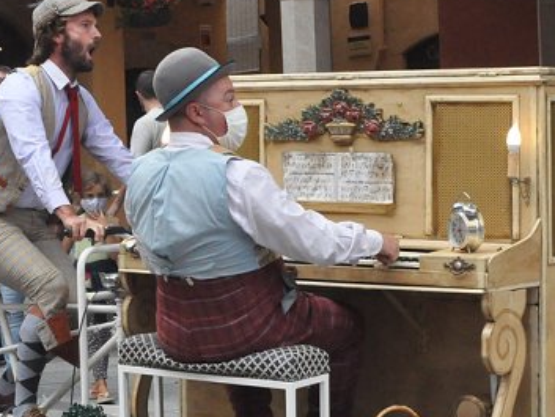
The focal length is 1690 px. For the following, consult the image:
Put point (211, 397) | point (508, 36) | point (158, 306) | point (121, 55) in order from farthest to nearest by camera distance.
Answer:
point (121, 55) > point (508, 36) > point (211, 397) > point (158, 306)

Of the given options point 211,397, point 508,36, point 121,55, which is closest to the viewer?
point 211,397

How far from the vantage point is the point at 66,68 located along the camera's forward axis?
278 inches

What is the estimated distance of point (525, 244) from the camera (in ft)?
19.0

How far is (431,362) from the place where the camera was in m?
6.33

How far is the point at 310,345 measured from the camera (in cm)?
572

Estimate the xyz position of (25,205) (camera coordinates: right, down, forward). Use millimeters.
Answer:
(-1073, -13, 7197)

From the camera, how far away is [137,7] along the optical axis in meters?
22.7

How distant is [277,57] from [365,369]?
2066 centimetres

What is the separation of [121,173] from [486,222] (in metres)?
1.81

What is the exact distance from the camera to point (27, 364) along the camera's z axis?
274 inches

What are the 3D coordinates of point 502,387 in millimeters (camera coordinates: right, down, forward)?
(759, 606, 5703)

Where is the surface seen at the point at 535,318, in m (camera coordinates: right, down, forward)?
(0.90, 0.38, 5.89)

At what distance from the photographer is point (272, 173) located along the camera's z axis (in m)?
6.67

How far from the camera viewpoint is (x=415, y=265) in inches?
224

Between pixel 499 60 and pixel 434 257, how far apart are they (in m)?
13.0

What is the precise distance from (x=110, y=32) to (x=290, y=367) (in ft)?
59.7

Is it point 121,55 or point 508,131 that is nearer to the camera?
point 508,131

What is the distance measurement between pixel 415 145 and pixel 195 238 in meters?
1.07

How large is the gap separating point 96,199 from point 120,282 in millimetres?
9267

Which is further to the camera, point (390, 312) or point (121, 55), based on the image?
point (121, 55)

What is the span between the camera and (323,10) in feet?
55.5

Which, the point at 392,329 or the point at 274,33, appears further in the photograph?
the point at 274,33
